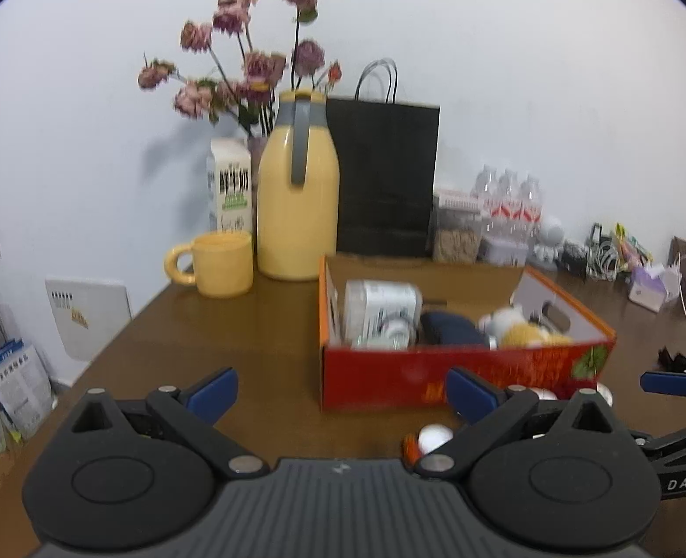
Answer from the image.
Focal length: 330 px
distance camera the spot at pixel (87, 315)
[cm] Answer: Approximately 85.1 cm.
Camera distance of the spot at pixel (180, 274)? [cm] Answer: The depth is 46.9 cm.
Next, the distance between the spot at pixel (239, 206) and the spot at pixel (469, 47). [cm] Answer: About 65.2 cm, straight-line.
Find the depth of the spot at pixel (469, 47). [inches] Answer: About 23.5 in from the camera.
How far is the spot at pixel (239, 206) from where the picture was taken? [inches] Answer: I'd estimate 23.1 in.
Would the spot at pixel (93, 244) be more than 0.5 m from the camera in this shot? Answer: Yes
